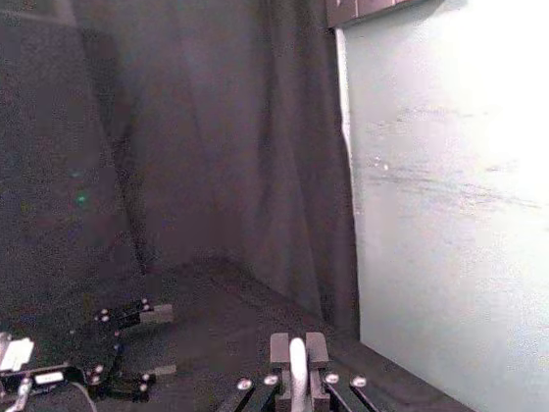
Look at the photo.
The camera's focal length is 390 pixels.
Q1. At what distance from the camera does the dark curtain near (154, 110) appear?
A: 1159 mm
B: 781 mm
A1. B

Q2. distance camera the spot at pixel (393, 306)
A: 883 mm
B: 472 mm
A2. A

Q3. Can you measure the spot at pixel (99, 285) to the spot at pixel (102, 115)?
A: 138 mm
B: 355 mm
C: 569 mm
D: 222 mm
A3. B

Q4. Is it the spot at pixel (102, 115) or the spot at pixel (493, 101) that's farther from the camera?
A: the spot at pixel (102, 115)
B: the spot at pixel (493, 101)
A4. A

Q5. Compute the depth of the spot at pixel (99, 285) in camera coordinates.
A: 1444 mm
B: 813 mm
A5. B

